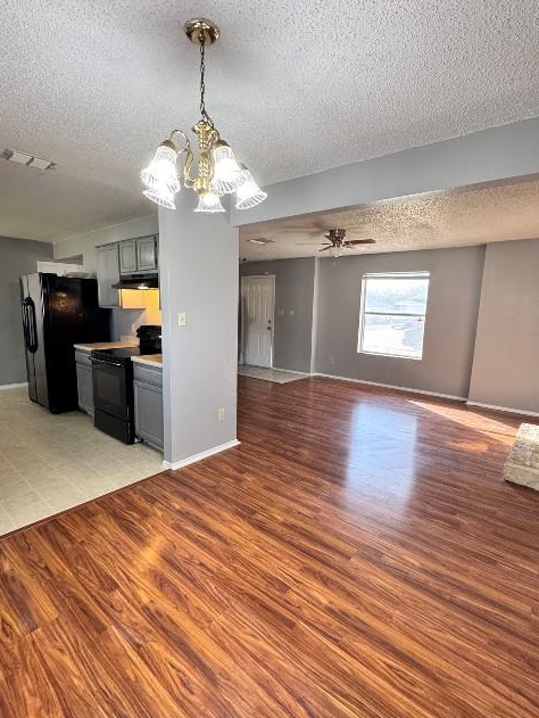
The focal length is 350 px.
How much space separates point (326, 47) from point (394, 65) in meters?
0.32

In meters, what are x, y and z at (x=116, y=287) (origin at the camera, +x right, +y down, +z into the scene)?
(-1.73, -0.81, 3.93)

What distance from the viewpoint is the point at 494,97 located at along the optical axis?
5.45ft

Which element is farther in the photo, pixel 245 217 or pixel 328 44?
pixel 245 217

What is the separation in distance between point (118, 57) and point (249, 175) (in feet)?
2.28

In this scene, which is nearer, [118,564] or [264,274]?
[118,564]

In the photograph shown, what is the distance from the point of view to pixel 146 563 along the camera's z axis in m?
1.99

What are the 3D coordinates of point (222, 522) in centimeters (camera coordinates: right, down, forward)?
(-33, 112, 239)

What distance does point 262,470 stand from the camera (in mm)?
3150

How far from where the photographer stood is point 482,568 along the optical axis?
204 centimetres

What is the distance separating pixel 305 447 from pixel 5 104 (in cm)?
342

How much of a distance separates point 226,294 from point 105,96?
1.84 meters

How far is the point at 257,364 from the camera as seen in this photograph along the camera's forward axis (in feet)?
26.5

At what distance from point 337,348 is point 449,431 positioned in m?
3.03

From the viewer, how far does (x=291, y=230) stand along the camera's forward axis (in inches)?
177

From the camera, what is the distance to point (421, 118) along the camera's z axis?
1.87m

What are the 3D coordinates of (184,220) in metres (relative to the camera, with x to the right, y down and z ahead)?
(-0.72, -1.17, 2.94)

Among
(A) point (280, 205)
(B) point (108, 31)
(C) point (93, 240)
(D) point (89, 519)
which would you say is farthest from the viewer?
(C) point (93, 240)

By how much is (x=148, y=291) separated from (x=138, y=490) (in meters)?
2.57

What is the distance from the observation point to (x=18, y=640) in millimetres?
1513

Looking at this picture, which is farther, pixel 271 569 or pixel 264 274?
pixel 264 274

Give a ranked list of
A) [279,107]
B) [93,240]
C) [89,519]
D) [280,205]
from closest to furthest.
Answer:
[279,107] < [89,519] < [280,205] < [93,240]

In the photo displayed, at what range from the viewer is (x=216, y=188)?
154 centimetres
